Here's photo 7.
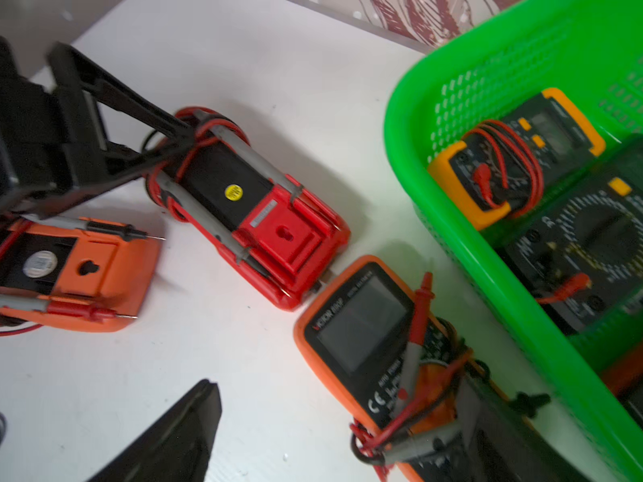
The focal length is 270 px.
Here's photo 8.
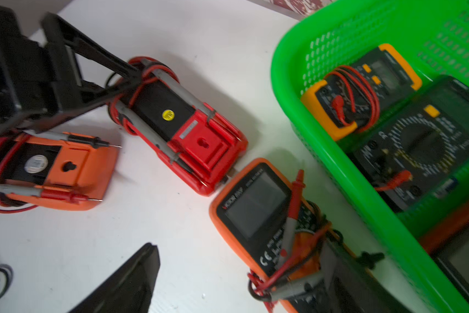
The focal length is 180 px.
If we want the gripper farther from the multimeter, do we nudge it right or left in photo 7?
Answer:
left
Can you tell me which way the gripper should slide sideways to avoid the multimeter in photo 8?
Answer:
left
